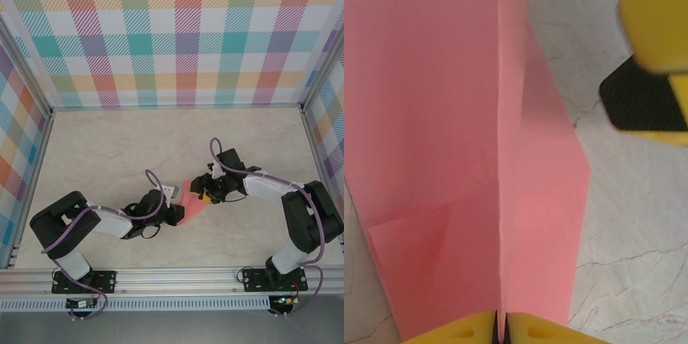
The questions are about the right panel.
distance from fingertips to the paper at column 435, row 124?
It measures 68 millimeters.
